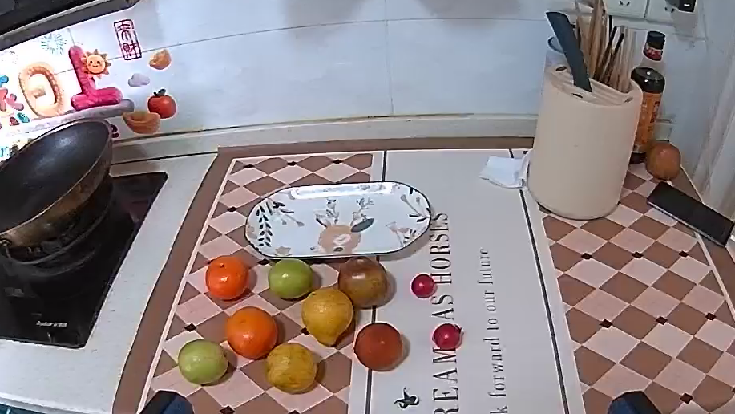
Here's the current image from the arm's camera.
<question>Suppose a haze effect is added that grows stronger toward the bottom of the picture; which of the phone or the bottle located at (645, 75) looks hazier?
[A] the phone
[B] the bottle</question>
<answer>A</answer>
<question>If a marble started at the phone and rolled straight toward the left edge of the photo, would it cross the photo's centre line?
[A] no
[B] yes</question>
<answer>B</answer>
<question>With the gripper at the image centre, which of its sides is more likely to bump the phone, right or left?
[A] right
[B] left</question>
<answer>A</answer>
